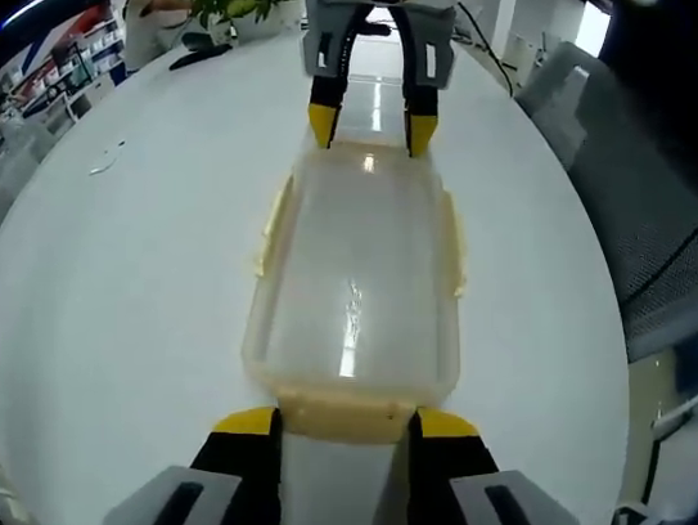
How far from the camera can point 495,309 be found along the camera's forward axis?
0.145 meters

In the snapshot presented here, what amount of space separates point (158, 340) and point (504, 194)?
276 millimetres

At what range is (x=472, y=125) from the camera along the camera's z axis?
257 millimetres

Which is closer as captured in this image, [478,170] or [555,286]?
[555,286]

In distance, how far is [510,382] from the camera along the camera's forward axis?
4.82 inches

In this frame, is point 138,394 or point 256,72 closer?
point 138,394

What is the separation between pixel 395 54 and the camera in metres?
0.399

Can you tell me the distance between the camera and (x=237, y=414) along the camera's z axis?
0.292 feet

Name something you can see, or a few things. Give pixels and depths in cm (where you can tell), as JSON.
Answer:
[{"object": "clear plastic food container", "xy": [356, 295]}, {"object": "white table", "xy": [133, 288], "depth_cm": 14.8}, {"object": "grey mesh chair", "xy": [658, 237]}]

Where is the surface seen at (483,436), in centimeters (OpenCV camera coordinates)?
(7.2, 8.9, 10.8)

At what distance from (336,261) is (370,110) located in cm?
19.4

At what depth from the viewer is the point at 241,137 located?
0.763 ft

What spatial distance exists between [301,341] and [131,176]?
0.872 ft

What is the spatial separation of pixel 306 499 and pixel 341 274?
0.123 metres

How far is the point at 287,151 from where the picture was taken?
0.710ft

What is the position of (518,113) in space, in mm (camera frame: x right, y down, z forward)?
(249, -226, 301)

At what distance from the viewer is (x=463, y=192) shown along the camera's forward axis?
19.5 cm

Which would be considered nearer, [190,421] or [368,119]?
[190,421]
